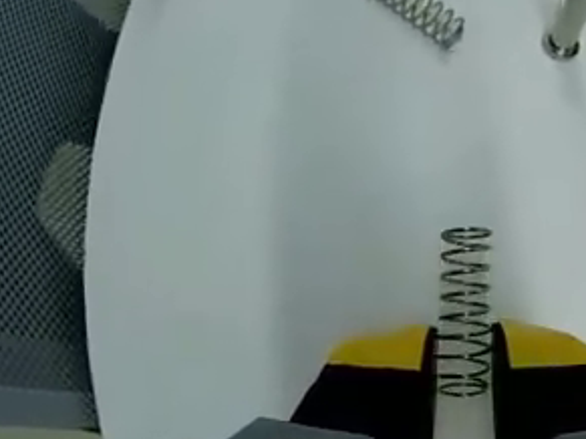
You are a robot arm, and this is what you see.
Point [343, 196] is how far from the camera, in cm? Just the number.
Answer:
15.7
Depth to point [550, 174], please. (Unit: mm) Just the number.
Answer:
135
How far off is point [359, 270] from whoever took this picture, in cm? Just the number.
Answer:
15.0
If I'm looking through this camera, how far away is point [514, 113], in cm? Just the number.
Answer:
14.4
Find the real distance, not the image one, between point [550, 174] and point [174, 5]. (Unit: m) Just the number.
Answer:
0.205
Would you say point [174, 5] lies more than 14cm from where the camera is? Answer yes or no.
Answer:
Yes
